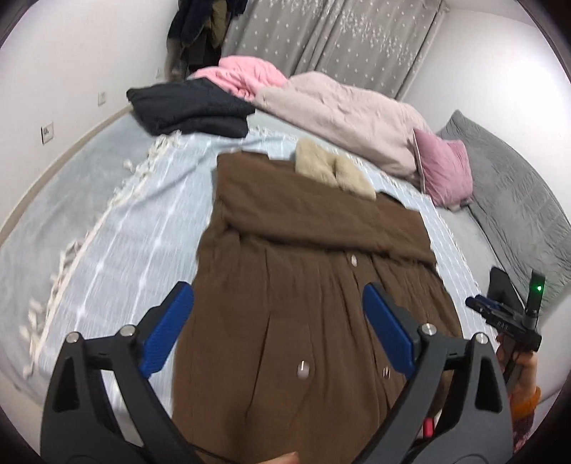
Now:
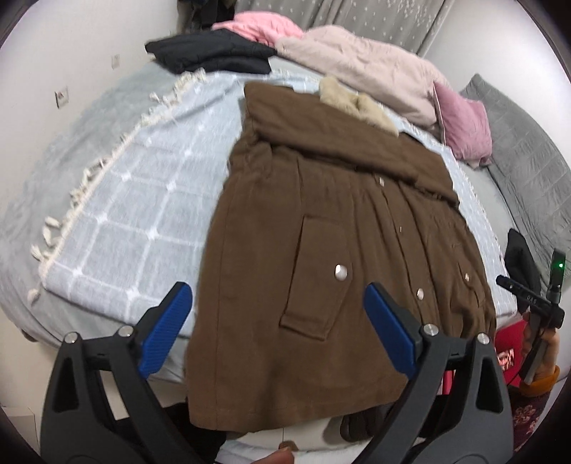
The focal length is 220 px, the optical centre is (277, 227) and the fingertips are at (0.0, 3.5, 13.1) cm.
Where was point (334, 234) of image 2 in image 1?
[299, 334]
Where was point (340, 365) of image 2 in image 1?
[303, 443]
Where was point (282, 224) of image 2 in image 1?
[248, 328]
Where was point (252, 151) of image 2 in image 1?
[220, 245]
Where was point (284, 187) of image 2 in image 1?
[251, 287]
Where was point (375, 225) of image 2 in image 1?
[343, 313]
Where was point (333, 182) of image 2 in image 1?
[302, 272]
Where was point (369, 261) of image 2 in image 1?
[333, 354]
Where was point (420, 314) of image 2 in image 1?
[384, 393]
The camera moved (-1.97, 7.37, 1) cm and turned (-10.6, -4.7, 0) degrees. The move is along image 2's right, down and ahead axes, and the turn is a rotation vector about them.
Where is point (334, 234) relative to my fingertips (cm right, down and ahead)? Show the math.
Match in image 1: (299, 334)
Lens distortion: too large to triangulate
Estimated depth ≈ 25.3 cm
Right of the camera = (x − centre x) × depth ÷ focal length = (334 − 277) × 25.3 ÷ 220 = 6.6 cm
Down from the camera = (y − centre y) × depth ÷ focal length = (234 − 227) × 25.3 ÷ 220 = 0.8 cm
Offset = (right, down, depth) − fingertips = (6.6, 0.8, 25.3) − (0.0, 3.5, 13.1) = (6.6, -2.7, 12.2) cm
Between the fingers? no
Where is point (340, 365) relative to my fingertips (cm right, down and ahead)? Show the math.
Match in image 1: (303, 443)
Lens distortion: too large to triangulate
Estimated depth ≈ 17.4 cm
Right of the camera ≈ 6.1 cm
Down from the camera ≈ 13.2 cm
Offset = (right, down, depth) − fingertips = (6.1, 13.2, 17.4) − (0.0, 3.5, 13.1) = (6.1, 9.7, 4.3) cm
Between the fingers? no
